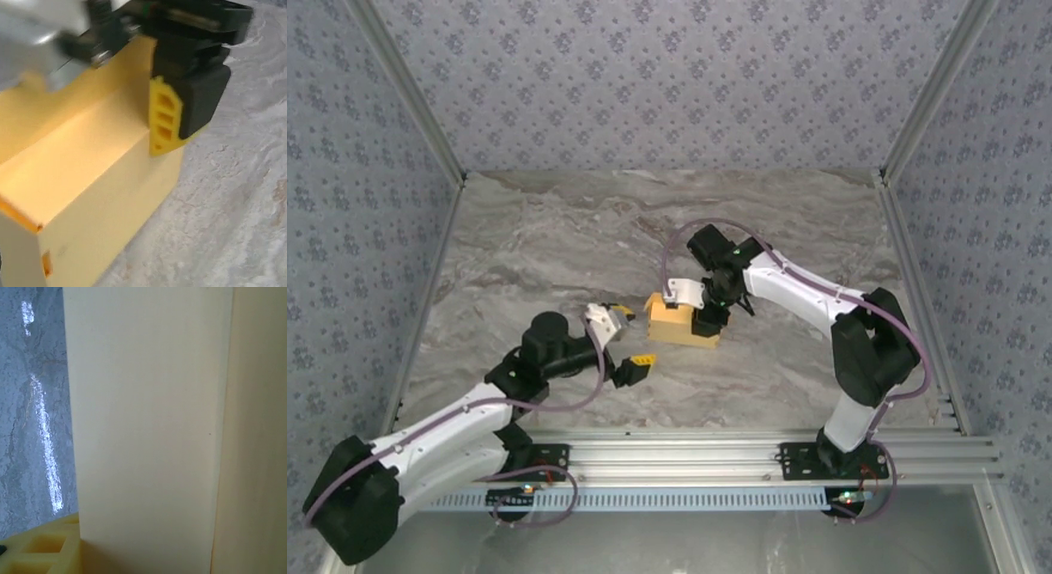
The camera is separated from the surface at (269, 177) by 316 millimetres.
Looking at the paper box at (81, 178) and the surface at (161, 286), what sits nearer the lens is the paper box at (81, 178).
From the lens, the surface at (173, 171) is about 273 millimetres away.
Taking depth into account, the paper box at (81, 178) and the surface at (161, 286) are 121 millimetres apart.
The straight-line distance between the surface at (53, 256) and the surface at (8, 193) is 38 millimetres.
Comparing the surface at (8, 193) and the surface at (149, 249), the more distant object is the surface at (149, 249).
Looking at the surface at (53, 256) and the surface at (250, 200), the camera sits closer to the surface at (53, 256).
